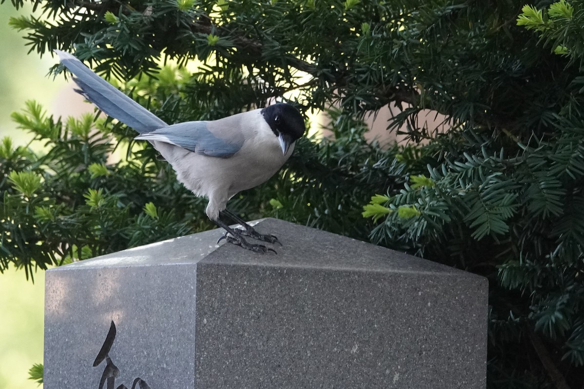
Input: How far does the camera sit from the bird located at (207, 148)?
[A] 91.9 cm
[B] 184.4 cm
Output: A
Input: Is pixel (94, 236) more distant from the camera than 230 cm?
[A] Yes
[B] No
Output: B
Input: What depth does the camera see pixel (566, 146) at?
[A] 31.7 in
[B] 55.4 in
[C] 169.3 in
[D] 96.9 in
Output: A
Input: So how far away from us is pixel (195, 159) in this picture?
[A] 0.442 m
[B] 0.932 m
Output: B
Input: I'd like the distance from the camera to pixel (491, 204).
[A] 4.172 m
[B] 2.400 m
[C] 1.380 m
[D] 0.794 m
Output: D
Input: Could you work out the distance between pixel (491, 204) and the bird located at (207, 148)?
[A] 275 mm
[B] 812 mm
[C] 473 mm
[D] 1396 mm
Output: A
